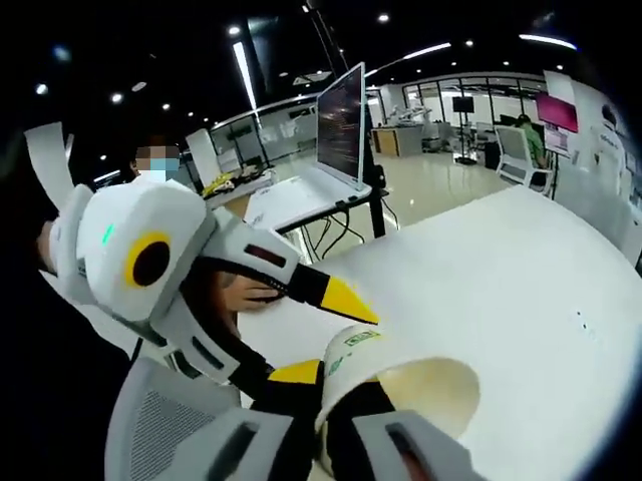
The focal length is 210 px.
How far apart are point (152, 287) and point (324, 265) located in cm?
41.7

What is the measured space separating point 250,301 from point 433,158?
15.031 ft

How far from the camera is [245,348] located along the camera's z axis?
0.415 feet

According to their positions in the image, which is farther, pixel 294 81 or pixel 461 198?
pixel 294 81

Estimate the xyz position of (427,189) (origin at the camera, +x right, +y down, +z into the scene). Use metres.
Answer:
(1.384, -0.886, 2.443)

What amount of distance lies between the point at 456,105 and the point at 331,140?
3843mm

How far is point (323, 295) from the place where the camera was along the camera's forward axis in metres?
0.128

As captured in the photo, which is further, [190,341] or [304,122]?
[304,122]

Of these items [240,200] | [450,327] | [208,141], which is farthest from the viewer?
[208,141]

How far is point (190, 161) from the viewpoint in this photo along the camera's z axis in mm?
4342

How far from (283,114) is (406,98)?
11.102ft

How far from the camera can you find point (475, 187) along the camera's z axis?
223.4 cm

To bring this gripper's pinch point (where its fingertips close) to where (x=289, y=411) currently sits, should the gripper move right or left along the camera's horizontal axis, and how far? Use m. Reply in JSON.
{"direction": "left", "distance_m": 0.022}

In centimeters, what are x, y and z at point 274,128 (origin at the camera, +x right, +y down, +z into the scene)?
(-131.9, -350.7, 490.1)

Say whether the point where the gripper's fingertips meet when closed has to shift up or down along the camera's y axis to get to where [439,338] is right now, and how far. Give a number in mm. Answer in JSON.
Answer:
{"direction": "down", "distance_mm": 67}

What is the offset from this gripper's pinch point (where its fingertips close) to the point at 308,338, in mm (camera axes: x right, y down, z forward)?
(-35, 79, 203)

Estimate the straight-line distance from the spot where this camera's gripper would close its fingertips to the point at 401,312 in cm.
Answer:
23.5

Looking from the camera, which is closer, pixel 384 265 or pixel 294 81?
pixel 384 265

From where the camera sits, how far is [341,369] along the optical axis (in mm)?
78

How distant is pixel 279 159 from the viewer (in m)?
5.289

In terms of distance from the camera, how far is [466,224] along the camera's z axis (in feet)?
1.547

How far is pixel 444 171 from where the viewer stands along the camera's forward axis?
2902 millimetres

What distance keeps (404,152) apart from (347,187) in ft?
14.329

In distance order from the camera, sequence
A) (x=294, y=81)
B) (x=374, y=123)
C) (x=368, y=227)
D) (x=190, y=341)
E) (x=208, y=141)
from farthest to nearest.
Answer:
(x=374, y=123) → (x=208, y=141) → (x=294, y=81) → (x=368, y=227) → (x=190, y=341)

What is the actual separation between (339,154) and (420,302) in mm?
344

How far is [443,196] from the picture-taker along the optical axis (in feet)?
7.213

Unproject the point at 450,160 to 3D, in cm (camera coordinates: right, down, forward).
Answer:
(259.6, -195.3, 338.8)
